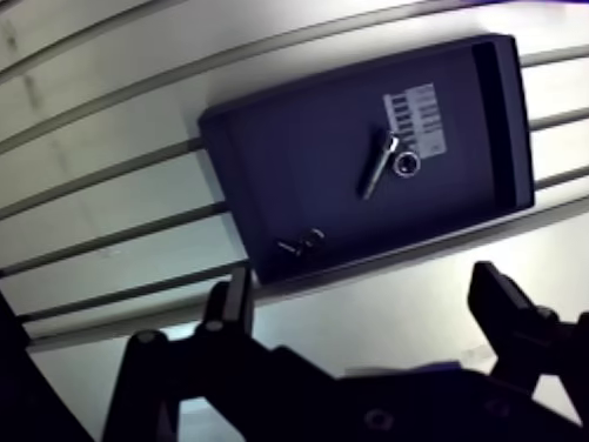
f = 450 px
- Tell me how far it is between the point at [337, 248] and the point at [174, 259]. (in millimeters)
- 124 mm
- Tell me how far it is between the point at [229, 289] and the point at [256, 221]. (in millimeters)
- 163 mm
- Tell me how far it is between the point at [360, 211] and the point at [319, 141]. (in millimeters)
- 59 mm
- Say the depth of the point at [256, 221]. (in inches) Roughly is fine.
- 12 in
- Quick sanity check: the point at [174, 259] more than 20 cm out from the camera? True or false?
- true
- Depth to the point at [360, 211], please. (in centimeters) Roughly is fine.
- 32 cm
